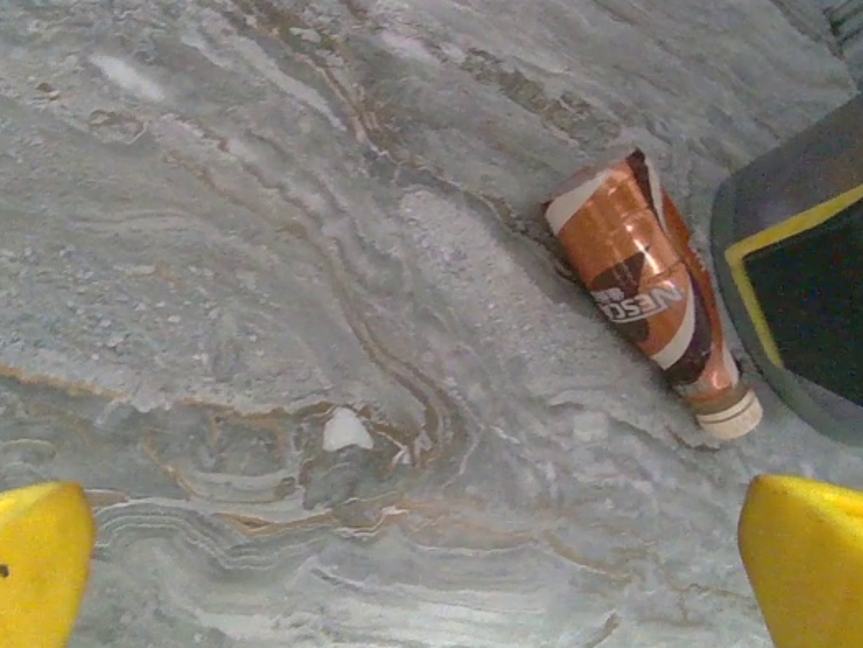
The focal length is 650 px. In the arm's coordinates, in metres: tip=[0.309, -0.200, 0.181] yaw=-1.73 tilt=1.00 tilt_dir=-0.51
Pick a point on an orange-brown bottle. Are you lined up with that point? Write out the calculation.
Orange-brown bottle: at (620, 230)
Spot straight below the gripper: (189, 562)
Gap right in the picture ≈ 0.172 m
Gap up in the picture ≈ 0.149 m
Picture right, in the arm's axes = (cos(yaw), sin(yaw)) = (cos(-1.73), sin(-1.73)) = (-0.159, -0.987)
Picture up, in the arm's axes = (-sin(yaw), cos(yaw)) = (0.987, -0.159)
Move = gap right · picture right + gap up · picture up = 0.172 · (-0.159, -0.987) + 0.149 · (0.987, -0.159) = (0.120, -0.193) m
New position = tip + move = (0.309, -0.200) + (0.120, -0.193) = (0.429, -0.393) m
Distance to move = √(0.120² + (-0.193)²) = 0.227 m
Lined up (within 0.02 m)? 0.227 ≥ 0.02, so no
